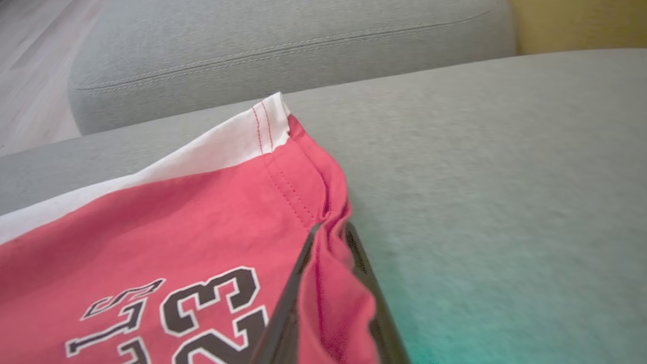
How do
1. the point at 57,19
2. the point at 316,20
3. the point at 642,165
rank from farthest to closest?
the point at 57,19 → the point at 316,20 → the point at 642,165

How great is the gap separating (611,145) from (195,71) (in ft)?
1.146

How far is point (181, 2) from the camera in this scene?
13.87 inches

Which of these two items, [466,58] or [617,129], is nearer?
[617,129]

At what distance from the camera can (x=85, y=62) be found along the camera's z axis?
13.55 inches

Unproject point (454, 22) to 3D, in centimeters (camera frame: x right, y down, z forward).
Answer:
(13.5, -16.4, 30.4)

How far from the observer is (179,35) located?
1.072 feet

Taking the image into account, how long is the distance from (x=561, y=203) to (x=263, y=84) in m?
0.287

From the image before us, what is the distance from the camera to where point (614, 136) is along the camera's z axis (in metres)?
0.138

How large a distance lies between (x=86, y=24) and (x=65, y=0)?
52.7 cm

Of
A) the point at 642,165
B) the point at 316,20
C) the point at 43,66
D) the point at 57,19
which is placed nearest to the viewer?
the point at 642,165

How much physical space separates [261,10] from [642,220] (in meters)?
0.351

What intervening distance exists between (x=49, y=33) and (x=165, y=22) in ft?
5.321

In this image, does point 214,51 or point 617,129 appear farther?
point 214,51

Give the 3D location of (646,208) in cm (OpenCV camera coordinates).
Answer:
(13.7, 1.0, 11.2)

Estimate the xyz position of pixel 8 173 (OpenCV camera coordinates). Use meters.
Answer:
(-0.221, -0.007, 0.195)

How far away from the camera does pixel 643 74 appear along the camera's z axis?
170 mm

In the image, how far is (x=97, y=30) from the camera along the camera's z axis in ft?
1.204

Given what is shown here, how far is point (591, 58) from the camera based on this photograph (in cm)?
18.6

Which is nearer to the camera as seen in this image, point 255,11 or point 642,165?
point 642,165

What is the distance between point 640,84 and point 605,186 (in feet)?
0.327

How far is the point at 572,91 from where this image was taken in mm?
163

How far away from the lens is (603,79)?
0.557ft
